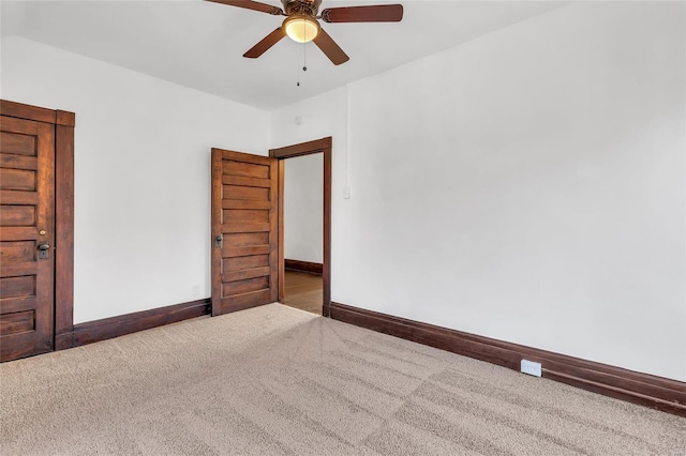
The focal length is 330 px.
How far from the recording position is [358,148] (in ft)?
12.0

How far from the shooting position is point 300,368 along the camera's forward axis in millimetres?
2576

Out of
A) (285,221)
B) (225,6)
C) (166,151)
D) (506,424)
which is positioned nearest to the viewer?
(506,424)

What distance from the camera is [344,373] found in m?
2.51

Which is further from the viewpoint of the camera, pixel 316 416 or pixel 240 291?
pixel 240 291

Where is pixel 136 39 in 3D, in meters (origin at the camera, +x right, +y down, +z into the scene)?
(-1.75, -1.60, 2.78)

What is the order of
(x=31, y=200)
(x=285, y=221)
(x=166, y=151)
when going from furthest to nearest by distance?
(x=285, y=221), (x=166, y=151), (x=31, y=200)

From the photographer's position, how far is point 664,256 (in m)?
2.05

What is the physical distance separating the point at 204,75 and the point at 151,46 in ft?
2.07

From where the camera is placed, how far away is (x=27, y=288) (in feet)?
9.16

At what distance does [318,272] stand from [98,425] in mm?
5325

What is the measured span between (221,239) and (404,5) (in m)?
3.05

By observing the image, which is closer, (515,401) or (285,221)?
(515,401)

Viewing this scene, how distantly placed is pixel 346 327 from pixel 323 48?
268 cm

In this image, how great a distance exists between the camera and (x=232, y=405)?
2.07 meters

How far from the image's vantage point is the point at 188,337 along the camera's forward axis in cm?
325

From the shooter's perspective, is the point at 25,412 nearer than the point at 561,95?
Yes

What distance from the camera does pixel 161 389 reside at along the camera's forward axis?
227 cm

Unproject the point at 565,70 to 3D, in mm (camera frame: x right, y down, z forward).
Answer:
(1608, -1143, 2373)

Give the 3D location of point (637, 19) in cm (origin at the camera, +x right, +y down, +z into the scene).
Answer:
(190, -135, 212)

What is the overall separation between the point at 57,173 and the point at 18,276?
3.01 ft

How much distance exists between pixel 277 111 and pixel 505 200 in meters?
3.29

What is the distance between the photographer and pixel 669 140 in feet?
6.66
